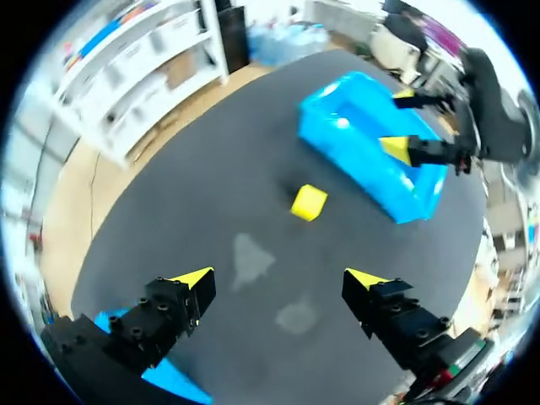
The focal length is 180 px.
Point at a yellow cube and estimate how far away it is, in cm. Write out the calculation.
Position in the image: (310, 203)
Endpoints: (296, 197), (322, 209)
Apparent size = √((322 − 296)² + (209 − 197)²) = 29 px
Real size ≈ 3.5 cm
Distance from the camera = focal length × real size / apparent size = 180 × 3.5 / 29 = 21.7 cm
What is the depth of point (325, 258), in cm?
22.6
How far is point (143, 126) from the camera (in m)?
0.938
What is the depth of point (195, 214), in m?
0.236
